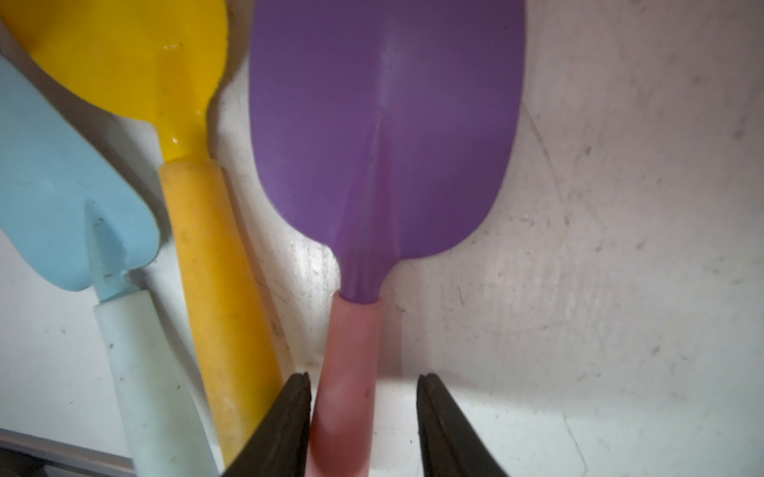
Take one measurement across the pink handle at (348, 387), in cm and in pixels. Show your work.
Real size ≈ 1.8 cm
Edge pixels: (318, 385), (374, 390)
Size in pixels = √((374 − 318)² + (390 − 385)²) = 56 px
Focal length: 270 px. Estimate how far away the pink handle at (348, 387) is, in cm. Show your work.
Distance = focal length × real size ÷ size in pixels = 270 × 1.8 ÷ 56 = 8.7 cm
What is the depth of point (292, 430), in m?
0.075
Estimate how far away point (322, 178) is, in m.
0.082
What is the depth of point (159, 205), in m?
0.104
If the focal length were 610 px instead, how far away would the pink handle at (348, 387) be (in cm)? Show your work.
Distance = focal length × real size ÷ size in pixels = 610 × 1.8 ÷ 56 = 19.6 cm
